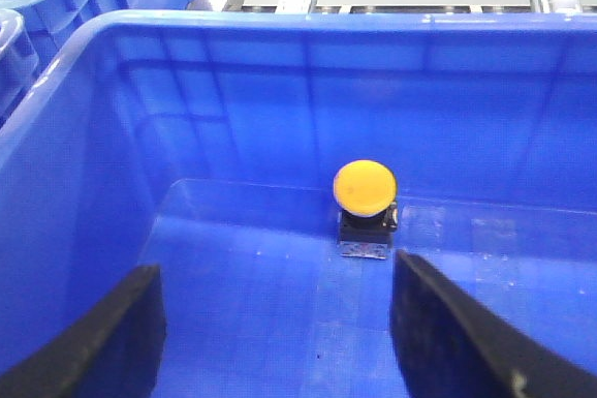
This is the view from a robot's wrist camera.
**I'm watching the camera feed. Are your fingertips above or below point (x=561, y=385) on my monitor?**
Above

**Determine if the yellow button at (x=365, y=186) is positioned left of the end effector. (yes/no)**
No

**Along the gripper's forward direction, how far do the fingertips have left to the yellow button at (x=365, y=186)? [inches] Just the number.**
7.0

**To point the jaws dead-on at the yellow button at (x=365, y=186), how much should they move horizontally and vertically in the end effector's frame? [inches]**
2.2 right, 2.0 down

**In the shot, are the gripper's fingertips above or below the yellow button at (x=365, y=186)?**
Below

